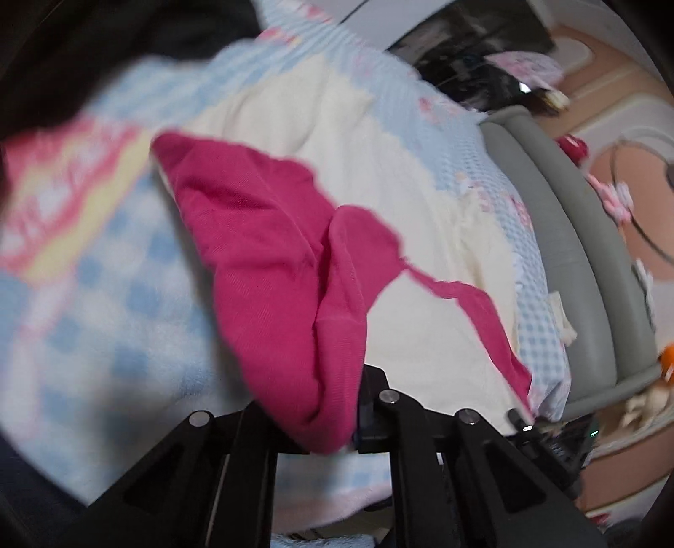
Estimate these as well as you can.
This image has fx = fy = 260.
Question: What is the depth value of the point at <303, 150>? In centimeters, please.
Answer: 20.7 cm.

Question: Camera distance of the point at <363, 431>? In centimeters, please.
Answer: 6.7 cm.

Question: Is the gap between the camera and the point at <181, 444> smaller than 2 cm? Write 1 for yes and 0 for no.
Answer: 0

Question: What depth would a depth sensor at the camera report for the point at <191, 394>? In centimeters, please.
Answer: 9.5 cm.

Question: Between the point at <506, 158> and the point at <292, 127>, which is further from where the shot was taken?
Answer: The point at <506, 158>.

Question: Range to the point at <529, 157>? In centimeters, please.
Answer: 84.8 cm.

